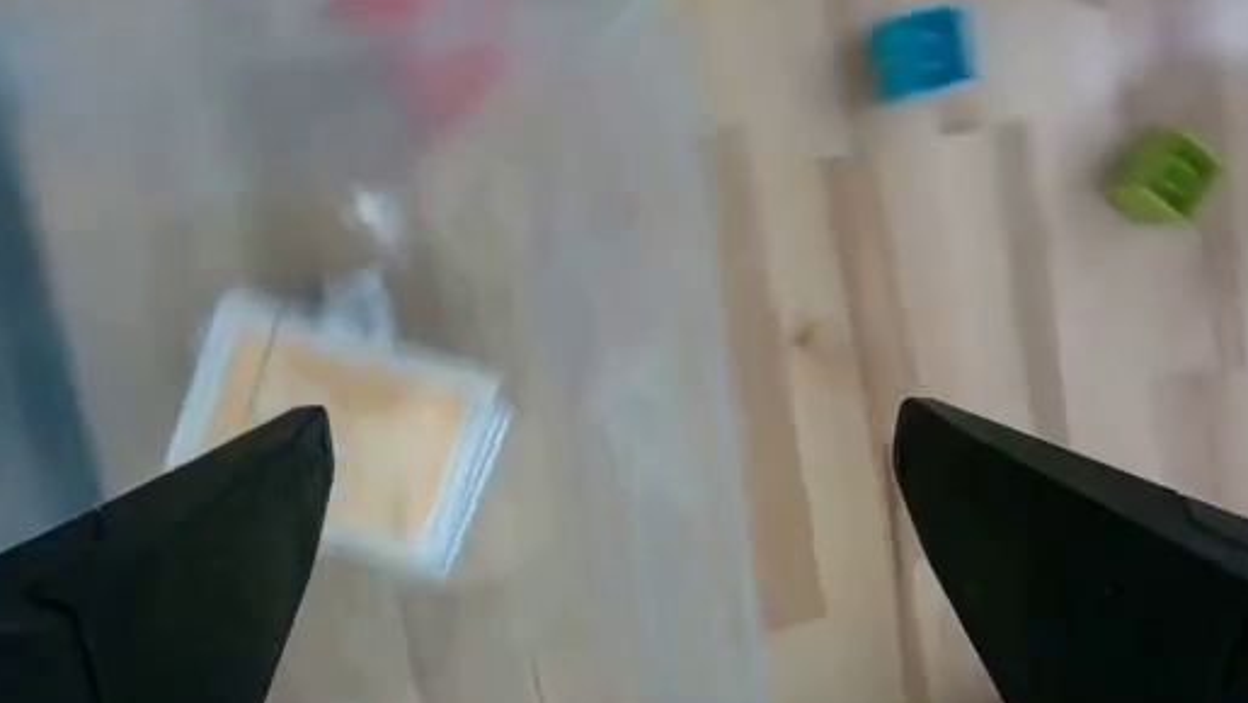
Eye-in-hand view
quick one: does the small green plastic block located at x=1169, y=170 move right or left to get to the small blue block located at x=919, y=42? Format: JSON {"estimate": "left"}
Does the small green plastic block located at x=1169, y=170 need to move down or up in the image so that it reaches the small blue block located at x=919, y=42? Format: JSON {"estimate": "up"}
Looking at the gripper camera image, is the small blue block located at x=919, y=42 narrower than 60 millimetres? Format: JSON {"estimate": true}
